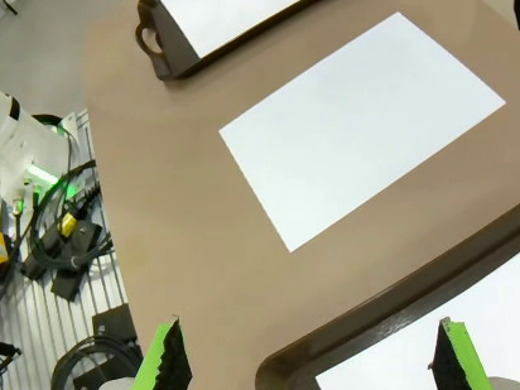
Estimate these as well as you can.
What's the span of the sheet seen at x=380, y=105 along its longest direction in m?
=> My estimate is 0.294m.
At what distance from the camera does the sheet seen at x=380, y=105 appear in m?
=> It's roughly 0.530m from the lens.
